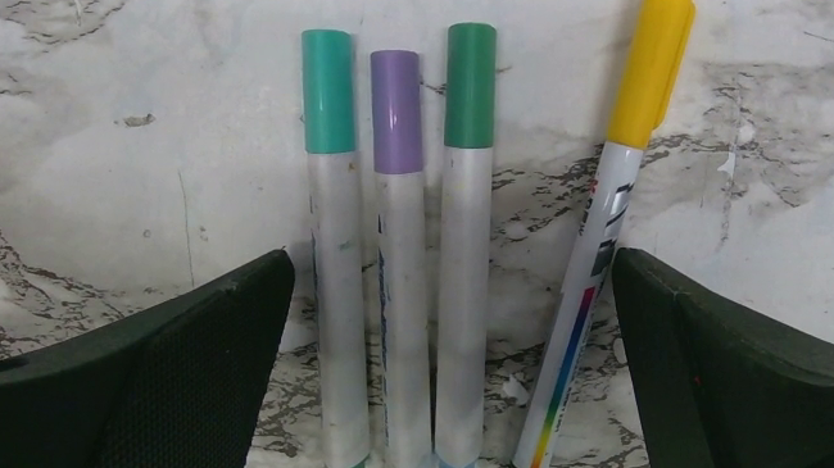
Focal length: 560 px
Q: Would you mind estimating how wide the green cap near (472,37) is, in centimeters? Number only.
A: 1.2
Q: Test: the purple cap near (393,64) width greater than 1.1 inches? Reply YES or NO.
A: NO
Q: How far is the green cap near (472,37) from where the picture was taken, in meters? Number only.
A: 0.136
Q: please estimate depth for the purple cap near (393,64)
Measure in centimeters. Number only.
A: 13.7
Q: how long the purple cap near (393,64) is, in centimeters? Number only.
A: 3.0
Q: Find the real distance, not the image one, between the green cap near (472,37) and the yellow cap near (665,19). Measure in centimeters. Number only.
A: 4.6
